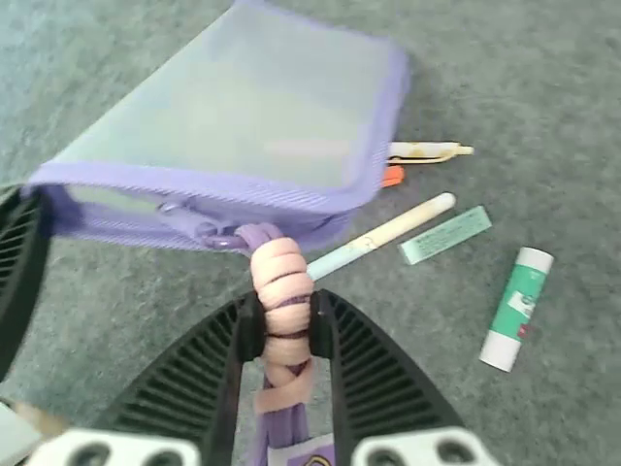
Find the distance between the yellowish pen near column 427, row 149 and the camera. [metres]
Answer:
That's 0.308 m.
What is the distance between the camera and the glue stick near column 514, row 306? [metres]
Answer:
Approximately 0.290 m.
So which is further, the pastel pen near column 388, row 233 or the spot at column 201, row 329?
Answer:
The more distant is the pastel pen near column 388, row 233.
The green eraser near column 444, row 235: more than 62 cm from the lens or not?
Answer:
no
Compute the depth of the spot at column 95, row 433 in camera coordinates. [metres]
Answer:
The spot at column 95, row 433 sits about 0.074 m away.
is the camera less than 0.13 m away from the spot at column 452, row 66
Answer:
no
